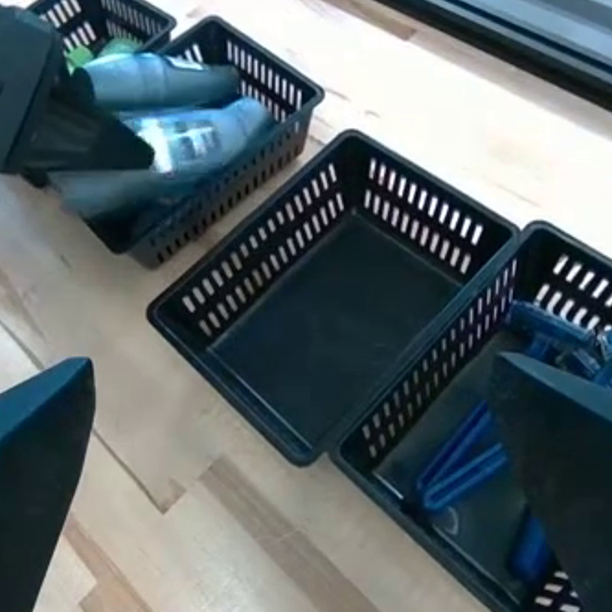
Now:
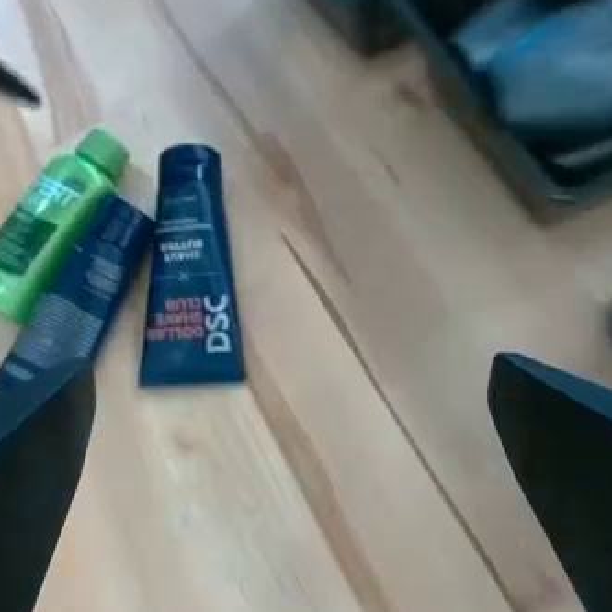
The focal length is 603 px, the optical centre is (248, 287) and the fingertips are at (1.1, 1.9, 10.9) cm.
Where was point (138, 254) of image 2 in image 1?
out of view
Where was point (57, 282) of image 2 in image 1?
out of view
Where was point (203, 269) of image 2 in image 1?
out of view
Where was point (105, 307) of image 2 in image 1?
out of view
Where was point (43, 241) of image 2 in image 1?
out of view
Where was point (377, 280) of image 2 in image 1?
[60, 329]
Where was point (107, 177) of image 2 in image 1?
out of view
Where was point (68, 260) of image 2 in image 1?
out of view
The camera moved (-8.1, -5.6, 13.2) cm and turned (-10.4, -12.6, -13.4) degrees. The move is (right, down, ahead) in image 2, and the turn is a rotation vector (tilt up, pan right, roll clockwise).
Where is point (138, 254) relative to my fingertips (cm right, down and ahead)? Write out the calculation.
Same point in image 1: out of view, so can't triangulate
Estimated depth ≈ 26.5 cm
Right of the camera = (x − centre x) × depth ÷ focal length = (138 − 248) × 26.5 ÷ 603 = -4.8 cm
Down from the camera = (y − centre y) × depth ÷ focal length = (254 − 287) × 26.5 ÷ 603 = -1.5 cm
Offset = (right, down, depth) − fingertips = (-4.8, -1.5, 26.5) − (1.1, 1.9, 10.9) = (-5.9, -3.4, 15.6) cm
Is that point where the fingertips would close? no
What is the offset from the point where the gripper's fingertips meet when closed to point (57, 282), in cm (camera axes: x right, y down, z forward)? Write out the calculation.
Same point in image 1: out of view, so can't triangulate
Estimated depth ≈ 26.4 cm
Right of the camera = (x − centre x) × depth ÷ focal length = (57 − 248) × 26.4 ÷ 603 = -8.4 cm
Down from the camera = (y − centre y) × depth ÷ focal length = (282 − 287) × 26.4 ÷ 603 = -0.2 cm
Offset = (right, down, depth) − fingertips = (-8.4, -0.2, 26.4) − (1.1, 1.9, 10.9) = (-9.5, -2.1, 15.5) cm
Is that point where the fingertips would close? no
